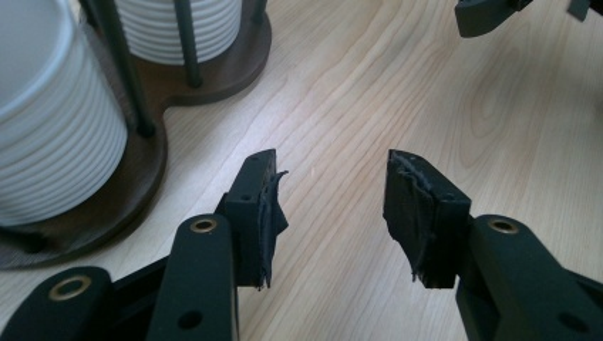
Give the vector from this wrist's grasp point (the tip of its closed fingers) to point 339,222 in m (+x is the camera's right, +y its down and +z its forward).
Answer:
(0.011, 0.021, 0.055)

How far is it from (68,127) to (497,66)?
0.981 ft

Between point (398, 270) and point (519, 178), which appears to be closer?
point (398, 270)

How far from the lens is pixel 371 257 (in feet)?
0.539

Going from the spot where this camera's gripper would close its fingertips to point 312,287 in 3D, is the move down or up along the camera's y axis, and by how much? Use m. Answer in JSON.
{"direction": "down", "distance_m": 0.050}

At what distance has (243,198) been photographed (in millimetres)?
76

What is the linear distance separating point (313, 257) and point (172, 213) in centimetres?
7.3

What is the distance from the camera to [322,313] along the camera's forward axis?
147mm

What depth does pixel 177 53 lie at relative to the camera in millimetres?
161

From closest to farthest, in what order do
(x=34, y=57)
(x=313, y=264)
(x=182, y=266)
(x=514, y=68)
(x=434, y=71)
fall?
(x=182, y=266), (x=34, y=57), (x=313, y=264), (x=434, y=71), (x=514, y=68)

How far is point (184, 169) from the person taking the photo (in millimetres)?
159

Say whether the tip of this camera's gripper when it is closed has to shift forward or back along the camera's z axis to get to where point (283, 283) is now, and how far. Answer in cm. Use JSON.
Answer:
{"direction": "forward", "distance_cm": 3.5}

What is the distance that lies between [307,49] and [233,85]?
0.222ft

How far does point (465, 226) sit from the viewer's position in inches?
2.80

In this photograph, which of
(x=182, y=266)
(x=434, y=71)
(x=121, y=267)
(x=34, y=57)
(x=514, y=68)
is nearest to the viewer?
(x=182, y=266)

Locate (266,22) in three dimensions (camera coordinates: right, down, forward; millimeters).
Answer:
(-23, -97, 200)

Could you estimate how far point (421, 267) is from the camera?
0.076 m

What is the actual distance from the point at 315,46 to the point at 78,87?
15.6cm

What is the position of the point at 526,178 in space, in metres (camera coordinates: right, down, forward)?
(0.158, 0.005, 0.215)

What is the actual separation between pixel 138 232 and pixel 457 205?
0.438ft

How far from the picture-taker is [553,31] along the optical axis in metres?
0.305

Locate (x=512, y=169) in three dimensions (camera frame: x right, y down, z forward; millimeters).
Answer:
(148, -1, 215)

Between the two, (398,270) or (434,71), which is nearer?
(398,270)

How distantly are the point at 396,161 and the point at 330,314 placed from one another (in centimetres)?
9.2

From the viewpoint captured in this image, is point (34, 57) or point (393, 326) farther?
point (393, 326)

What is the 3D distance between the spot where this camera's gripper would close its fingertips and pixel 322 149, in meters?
0.073

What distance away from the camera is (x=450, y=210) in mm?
70
